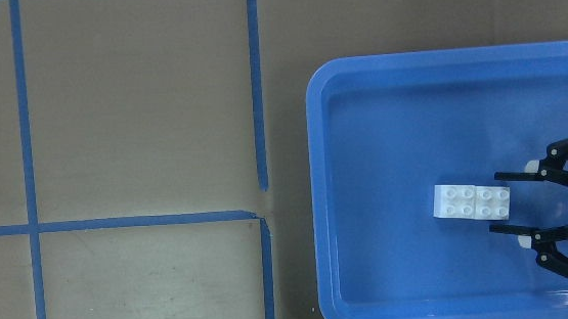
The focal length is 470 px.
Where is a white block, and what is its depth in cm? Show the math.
Pixel: (455, 201)
Edges: (434, 202), (509, 202)
Size in the image = 509 - 434 = 75 px
Physical size ~ 7.0 cm
Depth = focal length * physical size / size in the image = 470 * 7.0 / 75 = 43.9 cm
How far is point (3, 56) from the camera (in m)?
0.487
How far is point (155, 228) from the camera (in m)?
0.493
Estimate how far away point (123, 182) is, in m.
0.492
